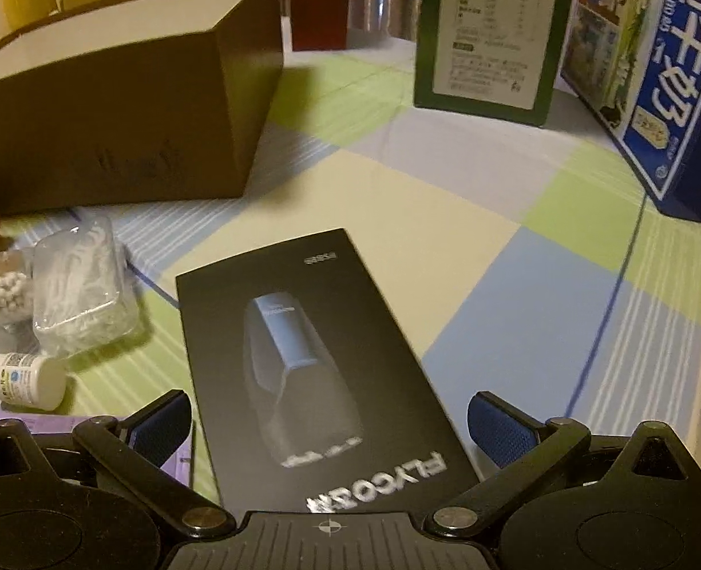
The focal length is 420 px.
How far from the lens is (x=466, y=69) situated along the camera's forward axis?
1.088 ft

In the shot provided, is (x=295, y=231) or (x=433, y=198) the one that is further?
(x=433, y=198)

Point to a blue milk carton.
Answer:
(673, 68)

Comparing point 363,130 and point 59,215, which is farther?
point 363,130

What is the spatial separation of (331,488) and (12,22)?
189.9 centimetres

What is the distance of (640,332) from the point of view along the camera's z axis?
20.9 centimetres

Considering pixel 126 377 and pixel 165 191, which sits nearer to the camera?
pixel 126 377

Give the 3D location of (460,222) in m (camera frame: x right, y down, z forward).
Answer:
(0.070, -0.040, 0.265)

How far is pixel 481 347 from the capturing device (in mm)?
206

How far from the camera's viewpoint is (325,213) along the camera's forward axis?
0.885 ft

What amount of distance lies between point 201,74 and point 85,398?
185 mm

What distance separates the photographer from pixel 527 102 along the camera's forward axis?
1.119 ft

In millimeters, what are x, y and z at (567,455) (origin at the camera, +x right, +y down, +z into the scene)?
(45, 35, 75)

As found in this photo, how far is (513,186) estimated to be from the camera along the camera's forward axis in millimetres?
294

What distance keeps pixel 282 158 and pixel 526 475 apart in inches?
11.37

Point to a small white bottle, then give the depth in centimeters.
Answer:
[24, 380], 15.7 centimeters

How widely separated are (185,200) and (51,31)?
1.178 feet

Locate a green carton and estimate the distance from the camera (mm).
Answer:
(496,11), 284 mm

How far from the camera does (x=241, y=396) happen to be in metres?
0.139

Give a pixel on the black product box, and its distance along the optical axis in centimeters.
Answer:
(313,377), 14.4 centimeters

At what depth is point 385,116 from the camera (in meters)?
0.357
